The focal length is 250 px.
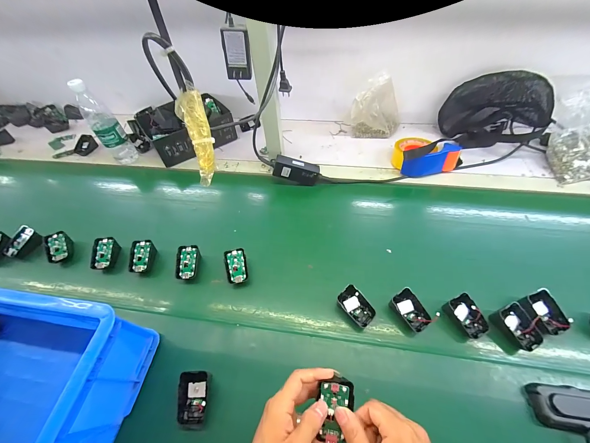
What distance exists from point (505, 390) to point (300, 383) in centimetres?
33.1

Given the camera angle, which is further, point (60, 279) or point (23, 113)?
point (23, 113)

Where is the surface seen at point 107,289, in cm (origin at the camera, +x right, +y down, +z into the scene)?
(-39.5, 14.3, 52.9)

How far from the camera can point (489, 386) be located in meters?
0.383

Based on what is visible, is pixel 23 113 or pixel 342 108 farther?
pixel 23 113

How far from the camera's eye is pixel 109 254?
21.83 inches

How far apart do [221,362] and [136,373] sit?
0.131 metres

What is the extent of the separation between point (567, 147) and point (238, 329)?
0.896m

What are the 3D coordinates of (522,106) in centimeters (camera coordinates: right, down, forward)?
(59.6, -30.1, 65.8)

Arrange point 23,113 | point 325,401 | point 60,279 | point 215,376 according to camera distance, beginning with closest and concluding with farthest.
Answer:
point 325,401, point 215,376, point 60,279, point 23,113

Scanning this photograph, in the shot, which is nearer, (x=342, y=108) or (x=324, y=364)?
(x=324, y=364)

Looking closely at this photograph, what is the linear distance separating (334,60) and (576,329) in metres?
0.845

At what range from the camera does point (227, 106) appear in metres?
0.778

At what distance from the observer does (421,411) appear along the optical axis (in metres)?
0.375

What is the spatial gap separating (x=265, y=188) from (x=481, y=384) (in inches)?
23.49

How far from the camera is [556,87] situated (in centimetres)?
59.2

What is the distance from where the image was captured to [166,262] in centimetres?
55.7

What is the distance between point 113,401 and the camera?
367 millimetres

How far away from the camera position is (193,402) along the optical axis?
0.383 metres

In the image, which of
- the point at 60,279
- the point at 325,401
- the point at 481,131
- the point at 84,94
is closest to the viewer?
the point at 325,401

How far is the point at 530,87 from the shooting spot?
0.625 meters

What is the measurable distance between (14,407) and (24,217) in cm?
75.7

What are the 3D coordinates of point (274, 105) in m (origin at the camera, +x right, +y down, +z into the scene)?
(-0.047, -0.260, 0.562)
